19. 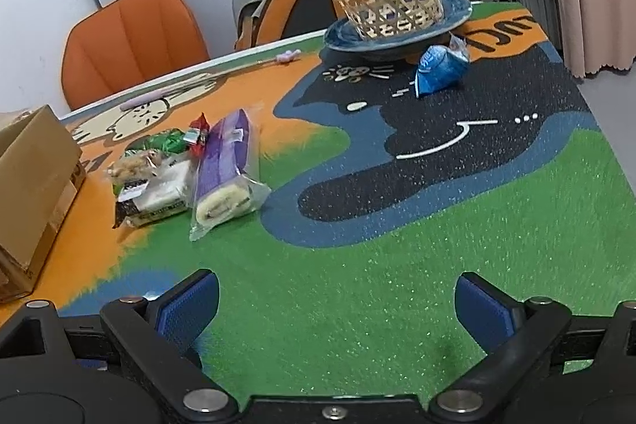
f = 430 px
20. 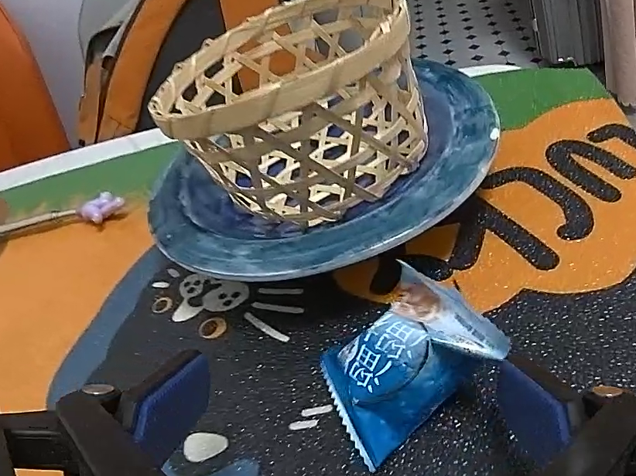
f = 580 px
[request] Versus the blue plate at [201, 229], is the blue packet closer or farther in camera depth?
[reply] closer
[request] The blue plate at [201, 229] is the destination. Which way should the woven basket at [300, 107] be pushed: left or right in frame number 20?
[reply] left
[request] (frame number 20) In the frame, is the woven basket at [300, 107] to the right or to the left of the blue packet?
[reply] left
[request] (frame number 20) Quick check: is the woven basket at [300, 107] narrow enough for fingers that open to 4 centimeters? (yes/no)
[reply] no
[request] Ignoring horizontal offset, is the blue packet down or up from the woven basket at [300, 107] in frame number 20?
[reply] down
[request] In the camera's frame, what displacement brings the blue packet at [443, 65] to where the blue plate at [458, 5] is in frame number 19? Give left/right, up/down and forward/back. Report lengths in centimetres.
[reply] 4.5 centimeters right, 9.1 centimeters up, 8.7 centimeters forward
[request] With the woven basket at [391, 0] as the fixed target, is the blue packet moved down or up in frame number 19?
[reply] up
